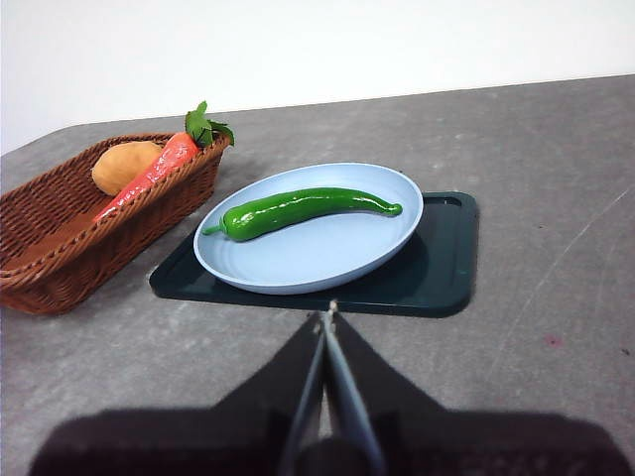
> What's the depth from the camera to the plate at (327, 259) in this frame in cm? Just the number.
37.1
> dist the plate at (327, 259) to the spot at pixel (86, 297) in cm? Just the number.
21.4
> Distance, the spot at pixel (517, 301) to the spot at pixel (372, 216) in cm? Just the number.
15.4
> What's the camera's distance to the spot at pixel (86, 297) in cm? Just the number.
39.2
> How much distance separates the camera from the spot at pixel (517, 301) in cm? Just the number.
29.9
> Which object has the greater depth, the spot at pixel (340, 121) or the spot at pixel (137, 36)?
spot at pixel (137, 36)
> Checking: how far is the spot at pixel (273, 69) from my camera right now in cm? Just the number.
78.0
